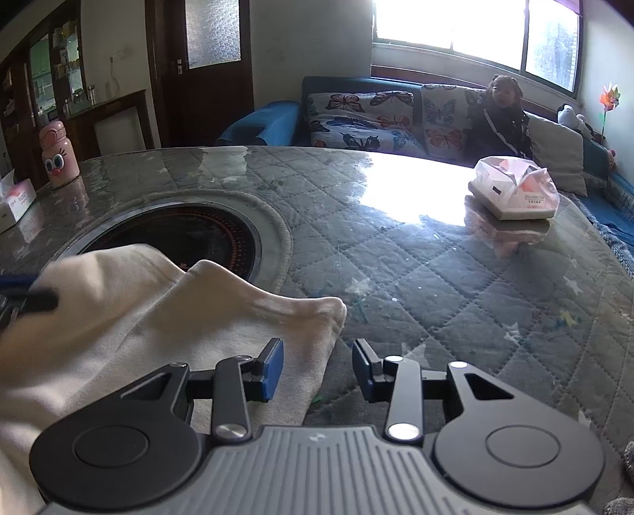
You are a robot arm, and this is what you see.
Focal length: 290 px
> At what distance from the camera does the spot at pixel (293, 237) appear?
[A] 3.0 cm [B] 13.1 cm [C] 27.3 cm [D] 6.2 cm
C
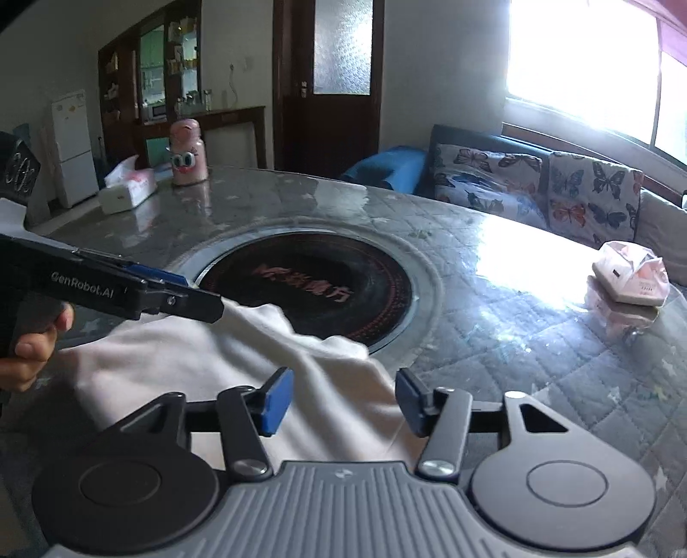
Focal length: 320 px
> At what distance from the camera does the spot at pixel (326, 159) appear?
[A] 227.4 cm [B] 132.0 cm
A
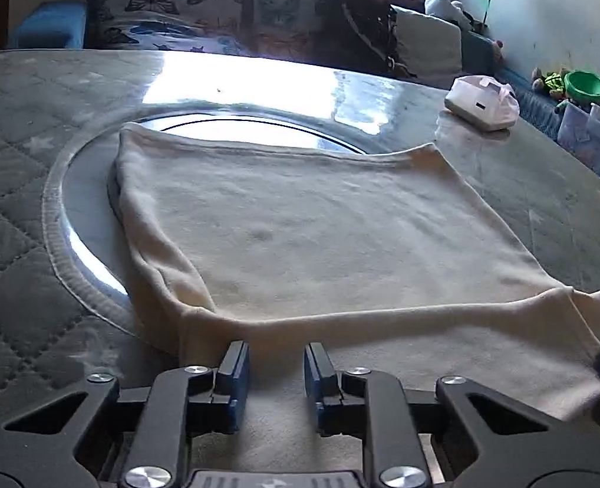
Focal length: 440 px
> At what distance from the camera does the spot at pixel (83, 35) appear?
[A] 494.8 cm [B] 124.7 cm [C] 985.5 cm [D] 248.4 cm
B
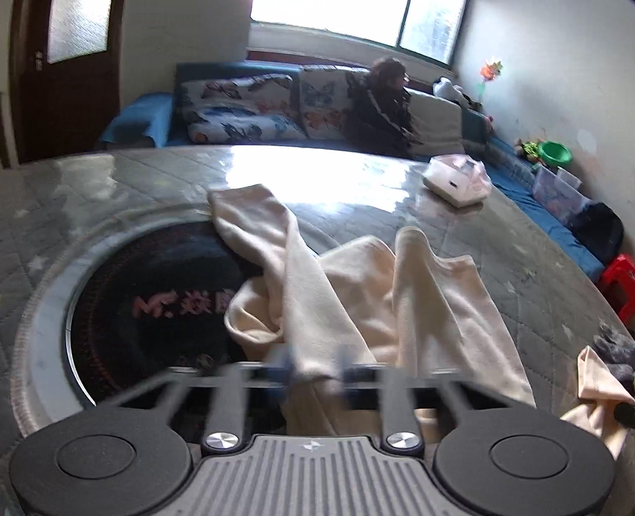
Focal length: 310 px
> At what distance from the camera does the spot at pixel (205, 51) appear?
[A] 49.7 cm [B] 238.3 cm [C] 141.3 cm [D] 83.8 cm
C
